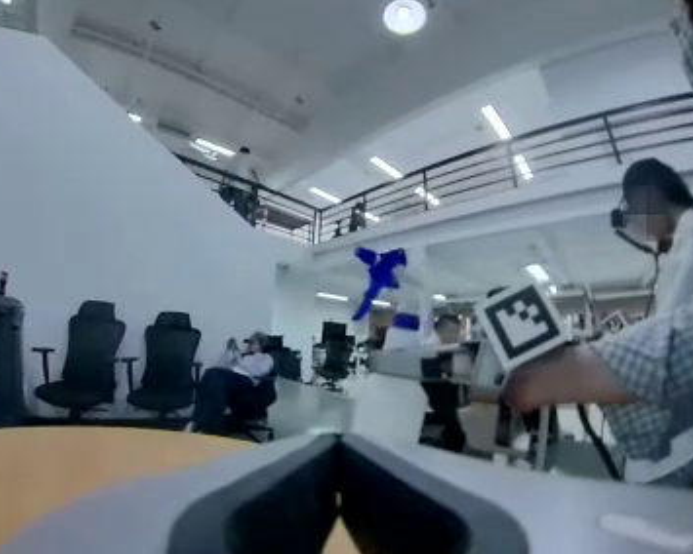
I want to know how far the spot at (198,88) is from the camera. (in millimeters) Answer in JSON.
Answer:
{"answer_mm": 4408}
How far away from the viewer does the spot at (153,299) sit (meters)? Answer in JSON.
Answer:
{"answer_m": 2.232}
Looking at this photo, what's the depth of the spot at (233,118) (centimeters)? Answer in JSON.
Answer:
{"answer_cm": 515.6}
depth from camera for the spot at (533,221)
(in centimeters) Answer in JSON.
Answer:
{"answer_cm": 295.5}
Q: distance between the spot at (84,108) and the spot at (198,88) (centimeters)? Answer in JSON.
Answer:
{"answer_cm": 329.4}
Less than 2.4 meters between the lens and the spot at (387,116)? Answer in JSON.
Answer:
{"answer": false}
